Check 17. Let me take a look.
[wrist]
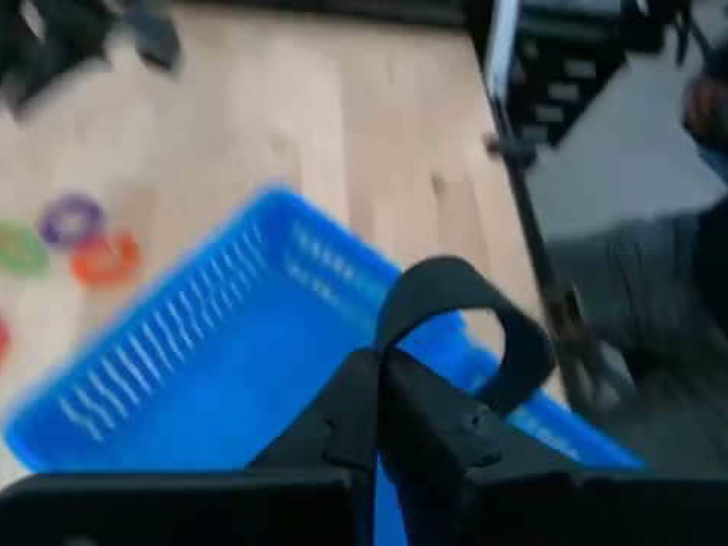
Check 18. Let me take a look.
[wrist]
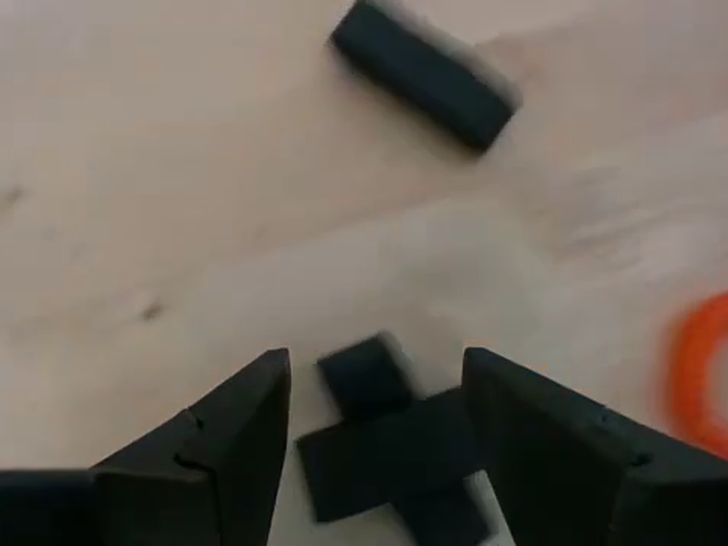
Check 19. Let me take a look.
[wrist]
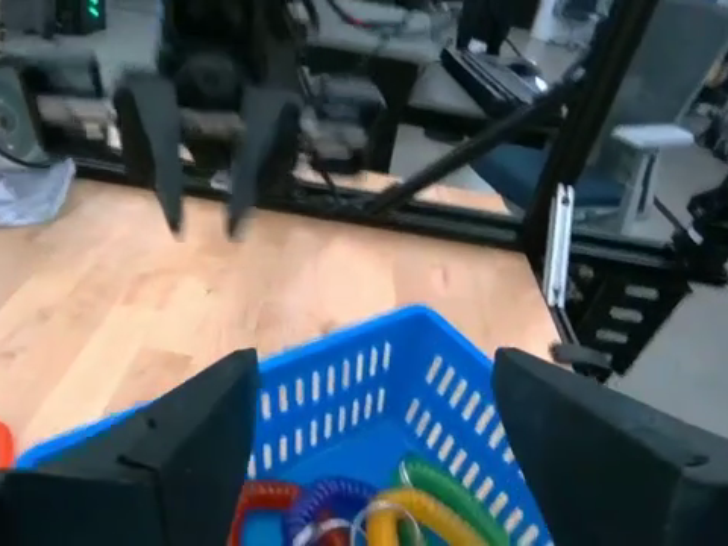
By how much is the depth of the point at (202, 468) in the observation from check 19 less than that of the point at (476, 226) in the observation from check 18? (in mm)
79 millimeters

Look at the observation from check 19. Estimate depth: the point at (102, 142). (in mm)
About 259 millimeters

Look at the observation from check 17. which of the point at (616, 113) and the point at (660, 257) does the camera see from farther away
The point at (616, 113)

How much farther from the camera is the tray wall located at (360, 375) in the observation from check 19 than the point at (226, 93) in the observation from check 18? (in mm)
207 millimeters

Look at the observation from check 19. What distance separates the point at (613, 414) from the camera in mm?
About 75 millimeters

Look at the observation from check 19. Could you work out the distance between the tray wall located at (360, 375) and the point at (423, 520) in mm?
About 102 millimeters

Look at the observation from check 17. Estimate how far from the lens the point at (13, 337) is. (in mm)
About 367 millimeters

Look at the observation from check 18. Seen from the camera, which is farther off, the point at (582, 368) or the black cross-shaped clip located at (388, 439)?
The point at (582, 368)

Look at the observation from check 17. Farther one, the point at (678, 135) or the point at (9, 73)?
The point at (678, 135)

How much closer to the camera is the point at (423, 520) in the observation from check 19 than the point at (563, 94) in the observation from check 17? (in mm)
449 millimeters

